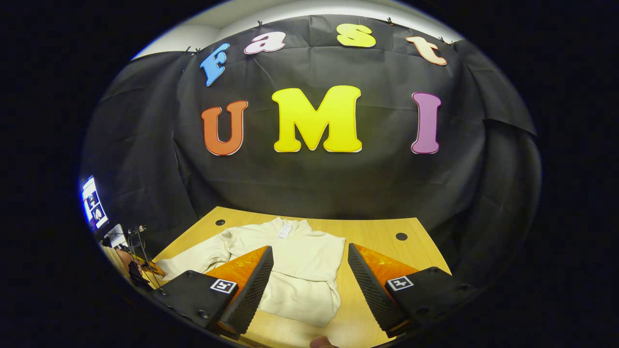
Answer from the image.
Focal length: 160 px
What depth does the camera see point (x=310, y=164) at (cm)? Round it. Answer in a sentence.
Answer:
The camera is separated from point (x=310, y=164) by 67 cm.
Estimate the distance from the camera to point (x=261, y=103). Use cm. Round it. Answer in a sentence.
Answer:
The depth of point (x=261, y=103) is 60 cm.
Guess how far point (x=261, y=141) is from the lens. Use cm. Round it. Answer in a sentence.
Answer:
In camera coordinates, point (x=261, y=141) has a depth of 67 cm.
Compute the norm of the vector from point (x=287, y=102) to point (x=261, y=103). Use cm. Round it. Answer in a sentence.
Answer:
The Euclidean distance from point (x=287, y=102) to point (x=261, y=103) measures 12 cm.
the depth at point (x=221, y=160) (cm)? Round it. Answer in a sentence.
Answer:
The camera's distance to point (x=221, y=160) comes out to 74 cm.
